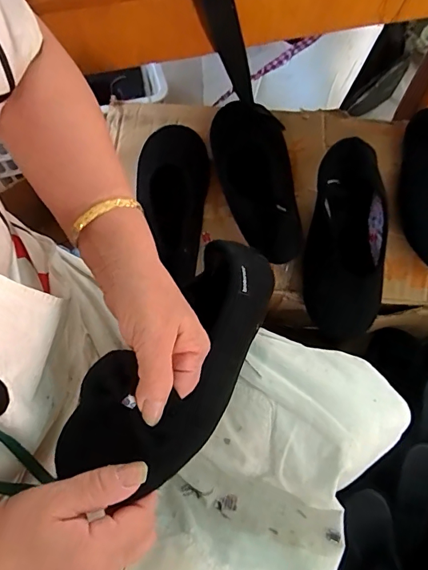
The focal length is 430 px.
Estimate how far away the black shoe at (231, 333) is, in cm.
33.5
